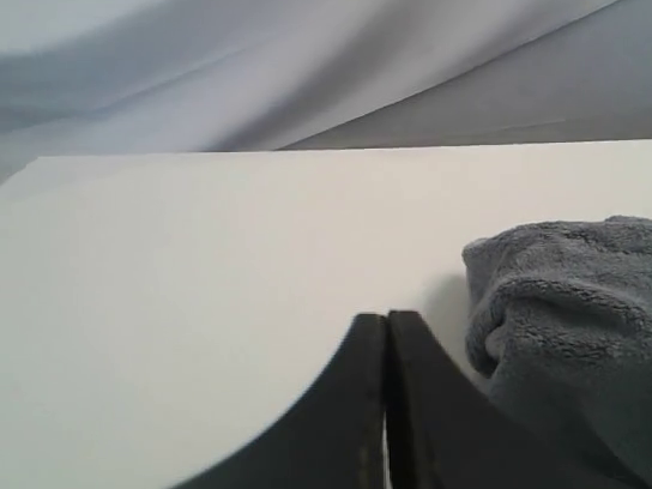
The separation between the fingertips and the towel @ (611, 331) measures 18.2 cm.
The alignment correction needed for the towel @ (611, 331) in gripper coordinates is 10.3 cm to the right and 6.9 cm down.
